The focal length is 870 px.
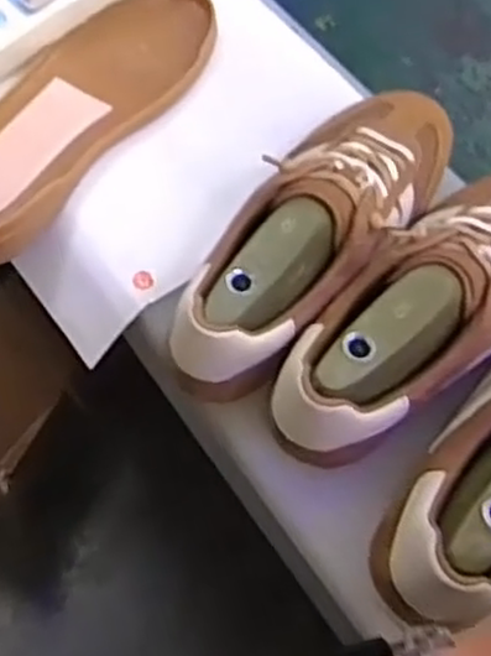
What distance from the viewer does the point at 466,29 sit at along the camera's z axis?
0.731m

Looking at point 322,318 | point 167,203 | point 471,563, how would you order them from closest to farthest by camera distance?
point 471,563
point 322,318
point 167,203

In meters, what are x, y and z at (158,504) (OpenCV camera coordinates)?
(-0.126, 0.247, 1.271)

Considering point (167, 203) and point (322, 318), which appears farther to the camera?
point (167, 203)

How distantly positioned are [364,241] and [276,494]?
0.484 feet

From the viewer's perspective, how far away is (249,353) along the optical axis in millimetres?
458

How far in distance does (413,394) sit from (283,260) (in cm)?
9.6

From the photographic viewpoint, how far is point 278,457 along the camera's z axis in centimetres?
49.7

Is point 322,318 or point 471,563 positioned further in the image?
point 322,318

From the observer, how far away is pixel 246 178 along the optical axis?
0.565 metres

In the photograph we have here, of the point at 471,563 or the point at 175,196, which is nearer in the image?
the point at 471,563

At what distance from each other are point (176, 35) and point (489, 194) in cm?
25.2

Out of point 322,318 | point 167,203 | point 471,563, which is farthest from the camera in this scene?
point 167,203

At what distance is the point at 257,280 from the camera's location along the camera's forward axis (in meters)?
0.455

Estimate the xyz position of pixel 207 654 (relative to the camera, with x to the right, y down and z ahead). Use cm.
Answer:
(-5.8, 44.8, 127.5)

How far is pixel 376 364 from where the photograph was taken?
1.426ft

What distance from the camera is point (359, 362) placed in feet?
1.429

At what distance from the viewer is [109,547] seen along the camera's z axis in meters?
1.255

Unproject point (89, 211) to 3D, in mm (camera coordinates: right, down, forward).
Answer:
(-102, -77, 557)

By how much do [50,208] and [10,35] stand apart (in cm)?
14.2

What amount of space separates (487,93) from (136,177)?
0.323 m

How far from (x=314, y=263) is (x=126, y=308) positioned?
4.92 inches

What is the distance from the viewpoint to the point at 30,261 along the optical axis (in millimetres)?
564
